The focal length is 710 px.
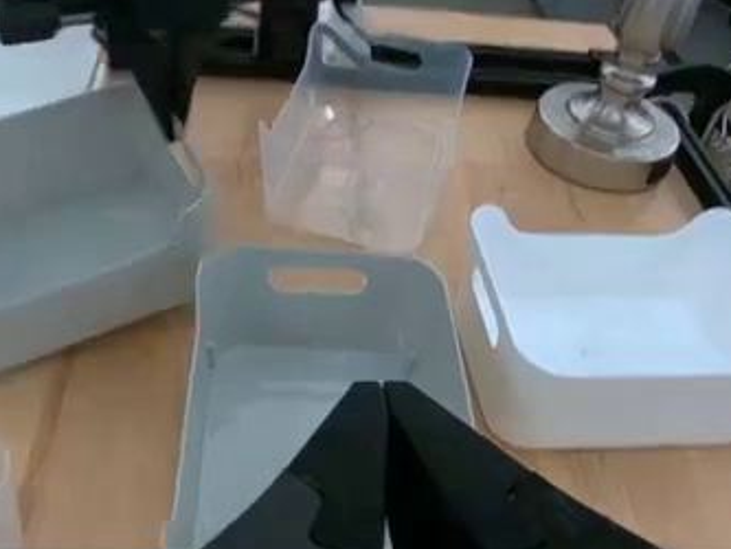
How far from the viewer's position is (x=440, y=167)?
1.985 feet

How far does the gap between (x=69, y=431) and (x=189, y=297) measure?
0.369ft

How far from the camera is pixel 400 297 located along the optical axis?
1.367 feet

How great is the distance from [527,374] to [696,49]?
296.3 cm

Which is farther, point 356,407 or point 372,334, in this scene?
point 372,334

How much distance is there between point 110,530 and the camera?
1.127 ft

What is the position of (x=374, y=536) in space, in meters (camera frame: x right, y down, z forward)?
(0.001, 0.023, 0.060)

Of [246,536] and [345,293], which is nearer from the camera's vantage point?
[246,536]

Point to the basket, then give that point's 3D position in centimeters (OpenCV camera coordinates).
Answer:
[23, 251], at (-23.7, -1.6, 47.0)

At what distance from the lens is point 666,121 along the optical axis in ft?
2.10

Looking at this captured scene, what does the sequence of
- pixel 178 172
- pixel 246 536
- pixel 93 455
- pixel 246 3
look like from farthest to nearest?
1. pixel 246 3
2. pixel 178 172
3. pixel 93 455
4. pixel 246 536

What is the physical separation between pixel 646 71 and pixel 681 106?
132mm

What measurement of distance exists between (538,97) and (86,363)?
0.50m

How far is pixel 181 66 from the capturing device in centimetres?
41.0

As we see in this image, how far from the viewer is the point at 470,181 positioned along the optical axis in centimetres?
60.2

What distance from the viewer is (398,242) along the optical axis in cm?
53.0

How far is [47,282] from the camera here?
0.45 meters

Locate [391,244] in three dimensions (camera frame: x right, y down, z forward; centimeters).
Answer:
(1.8, -2.2, 52.7)
